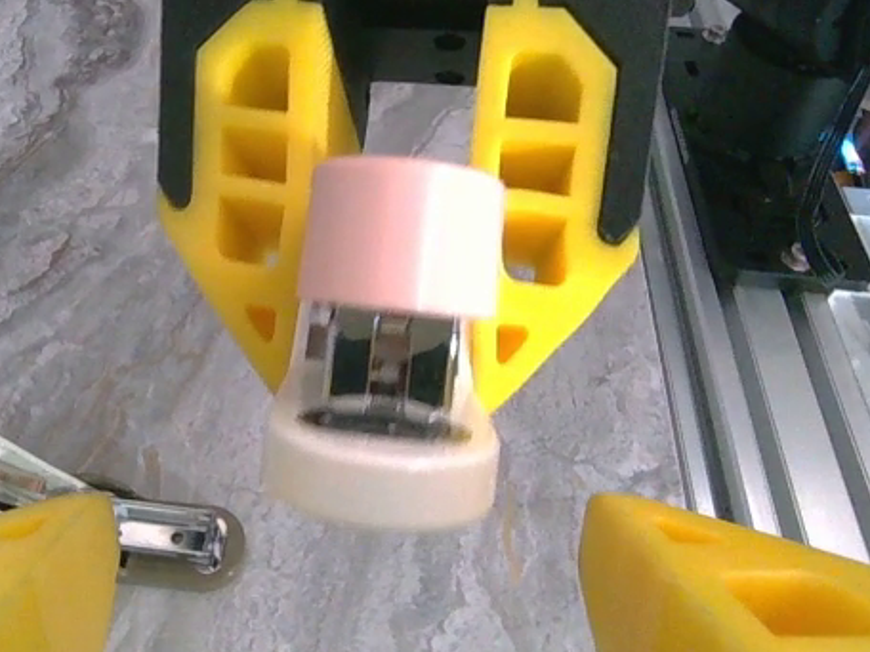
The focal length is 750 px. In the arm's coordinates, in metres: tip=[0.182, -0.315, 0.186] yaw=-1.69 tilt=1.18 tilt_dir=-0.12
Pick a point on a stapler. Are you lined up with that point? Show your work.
Stapler: pixel (386, 351)
Spot straight below the gripper: (348, 538)
Error right in the image: about 0.005 m
Error up in the image: about 0.014 m
Image right, in the arm's axes = (cos(yaw), sin(yaw)) = (cos(-1.69), sin(-1.69)) = (-0.119, -0.993)
Image up, in the arm's axes = (-sin(yaw), cos(yaw)) = (0.993, -0.119)
Move = error right * image right + error up * image up = 0.005 * (-0.119, -0.993) + 0.014 * (0.993, -0.119) = (0.013, -0.007) m
Target = tip + move = (0.182, -0.315) + (0.013, -0.007) = (0.195, -0.322) m
Distance to move = sqrt(0.013^2 + (-0.007)^2) = 0.015 m
Lined up (within 0.02 m)? 0.015 < 0.02, so yes
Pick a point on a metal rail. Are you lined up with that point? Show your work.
Metal rail: pixel (787, 372)
Spot straight below the gripper: (348, 538)
Error right in the image: about 0.182 m
Error up in the image: about 0.137 m
Image right, in the arm's axes = (cos(yaw), sin(yaw)) = (cos(-1.69), sin(-1.69)) = (-0.119, -0.993)
Image up, in the arm's axes = (-sin(yaw), cos(yaw)) = (0.993, -0.119)
Move = error right * image right + error up * image up = 0.182 * (-0.119, -0.993) + 0.137 * (0.993, -0.119) = (0.114, -0.197) m
Target = tip + move = (0.182, -0.315) + (0.114, -0.197) = (0.296, -0.512) m
Distance to move = sqrt(0.114^2 + (-0.197)^2) = 0.228 m
Lined up (within 0.02 m)? 0.228 >= 0.02, so no
